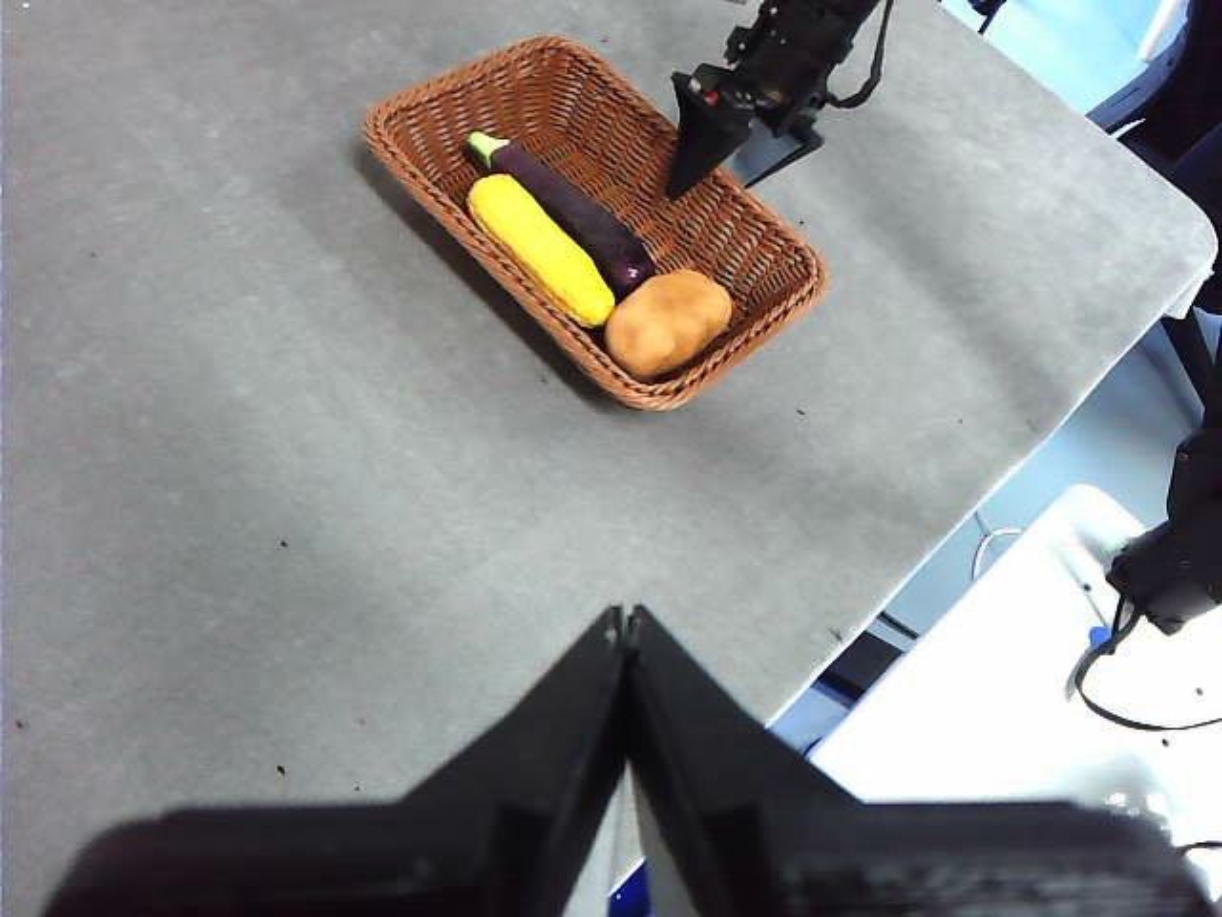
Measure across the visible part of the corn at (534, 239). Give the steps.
Physical size: about 12.6 cm
Edge pixels: (476, 181), (609, 314)
Apparent size = sqrt((609 - 476)^2 + (314 - 181)^2) = 188 px
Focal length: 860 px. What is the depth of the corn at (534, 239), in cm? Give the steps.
Distance from the camera = focal length * physical size / apparent size = 860 * 12.6 / 188 = 57.6 cm
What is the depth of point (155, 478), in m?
0.489
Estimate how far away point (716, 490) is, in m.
0.565
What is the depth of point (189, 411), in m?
0.513
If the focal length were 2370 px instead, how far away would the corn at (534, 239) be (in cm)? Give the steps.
Distance from the camera = focal length * physical size / apparent size = 2370 * 12.6 / 188 = 158.8 cm
